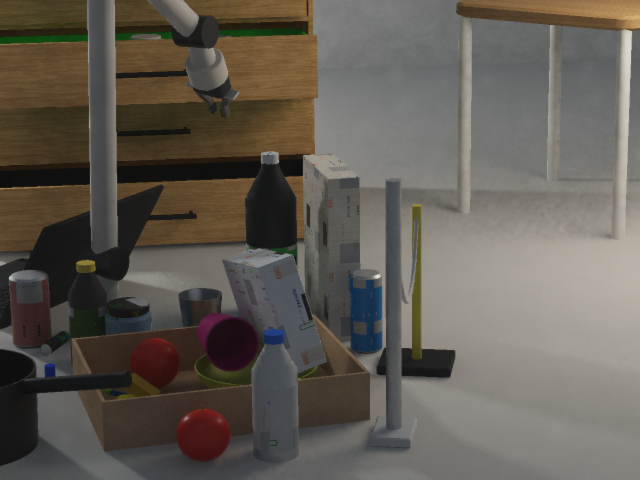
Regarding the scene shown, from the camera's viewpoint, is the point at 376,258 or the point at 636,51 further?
the point at 636,51

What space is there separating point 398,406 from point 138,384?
40.2 centimetres

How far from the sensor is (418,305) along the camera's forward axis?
2.760 meters

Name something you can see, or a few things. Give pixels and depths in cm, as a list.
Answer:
- box [330,239]: 287.0 cm
- bottle [275,401]: 238.9 cm

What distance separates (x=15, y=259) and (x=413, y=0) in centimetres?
247.2

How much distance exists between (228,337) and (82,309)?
0.244 metres

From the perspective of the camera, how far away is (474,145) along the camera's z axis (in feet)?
14.563

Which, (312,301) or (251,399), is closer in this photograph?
(251,399)

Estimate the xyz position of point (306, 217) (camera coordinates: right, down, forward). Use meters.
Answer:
(-0.024, -0.040, 3.031)

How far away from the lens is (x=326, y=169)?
291.1 centimetres

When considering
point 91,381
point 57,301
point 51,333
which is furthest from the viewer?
point 57,301

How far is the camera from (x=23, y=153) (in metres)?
3.578

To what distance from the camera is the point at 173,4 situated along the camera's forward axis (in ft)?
9.759

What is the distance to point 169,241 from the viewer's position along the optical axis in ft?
11.484

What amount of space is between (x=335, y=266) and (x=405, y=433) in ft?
1.586

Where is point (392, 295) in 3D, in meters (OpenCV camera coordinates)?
(0.103, 0.079, 2.433)

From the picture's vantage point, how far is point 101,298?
2.782 metres

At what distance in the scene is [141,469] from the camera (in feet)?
7.858
